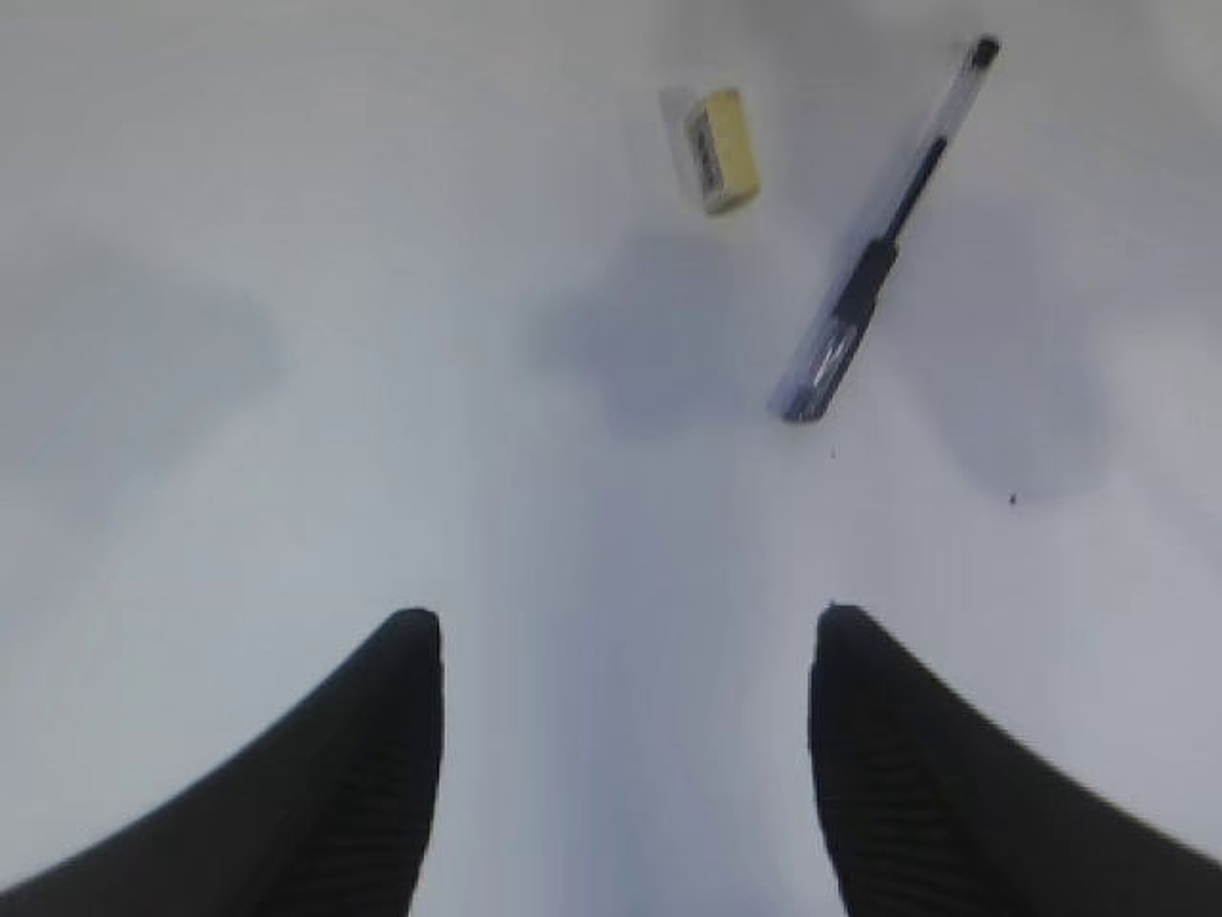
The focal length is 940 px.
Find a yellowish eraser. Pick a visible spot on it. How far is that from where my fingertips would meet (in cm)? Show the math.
Where the fingertips would meet: at (629, 675), depth ≈ 12.0 cm
Yellowish eraser: at (718, 138), depth ≈ 29.2 cm
Ahead = object depth - fingertip depth = 29.2 - 12.0 = 17.2 cm
Right of the fingertips ≈ 3.1 cm
Down from the fingertips ≈ -12.2 cm
Total distance = sqrt(ahead^2 + right^2 + down^2) = sqrt(17.2^2 + 3.1^2 + (-12.2)^2) = 21.3 cm
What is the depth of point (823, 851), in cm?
31.2
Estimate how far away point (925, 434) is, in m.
0.33
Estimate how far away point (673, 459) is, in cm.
30.8
